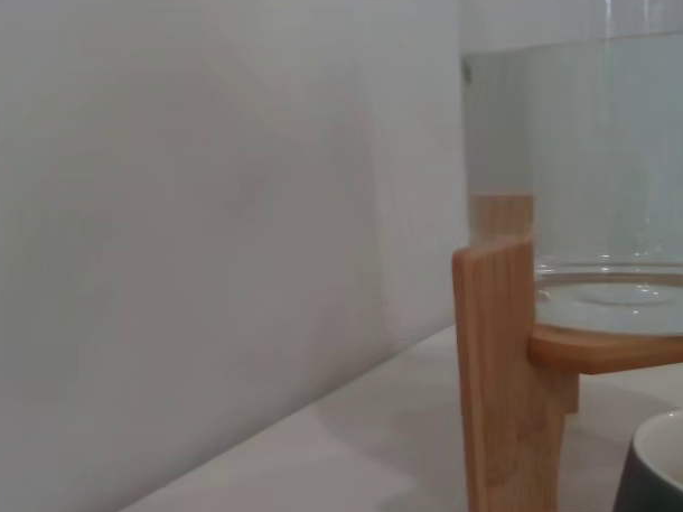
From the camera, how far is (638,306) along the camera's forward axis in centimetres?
29.5

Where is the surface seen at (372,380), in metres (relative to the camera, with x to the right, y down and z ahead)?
(0.022, 0.089, 0.489)

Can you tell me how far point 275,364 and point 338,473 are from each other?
9.4cm

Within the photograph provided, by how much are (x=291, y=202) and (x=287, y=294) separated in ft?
0.20

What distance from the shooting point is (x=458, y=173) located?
0.57 m

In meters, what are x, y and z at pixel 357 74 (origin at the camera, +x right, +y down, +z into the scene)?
(0.011, -0.124, 0.466)

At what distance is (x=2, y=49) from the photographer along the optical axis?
305 millimetres

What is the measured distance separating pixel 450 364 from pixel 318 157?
18.1cm

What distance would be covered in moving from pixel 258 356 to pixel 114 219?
0.13 meters

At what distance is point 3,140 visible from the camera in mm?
311

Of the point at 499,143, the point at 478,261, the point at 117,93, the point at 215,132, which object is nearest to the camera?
the point at 478,261

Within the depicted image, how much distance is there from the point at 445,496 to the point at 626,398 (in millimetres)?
155

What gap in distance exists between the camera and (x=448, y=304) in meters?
0.58

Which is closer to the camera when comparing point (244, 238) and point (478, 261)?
point (478, 261)

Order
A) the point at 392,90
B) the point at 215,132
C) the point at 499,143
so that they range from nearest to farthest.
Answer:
the point at 499,143
the point at 215,132
the point at 392,90

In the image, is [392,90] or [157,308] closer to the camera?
[157,308]

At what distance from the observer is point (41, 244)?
1.083 feet

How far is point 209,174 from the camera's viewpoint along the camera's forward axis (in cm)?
39.2

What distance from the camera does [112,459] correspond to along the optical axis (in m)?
0.37

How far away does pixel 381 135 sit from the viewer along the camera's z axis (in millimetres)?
492

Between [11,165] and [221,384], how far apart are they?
0.18 m

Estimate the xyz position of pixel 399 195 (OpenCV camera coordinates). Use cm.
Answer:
(4.4, -4.6, 51.5)

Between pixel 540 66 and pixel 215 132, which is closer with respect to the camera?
pixel 540 66
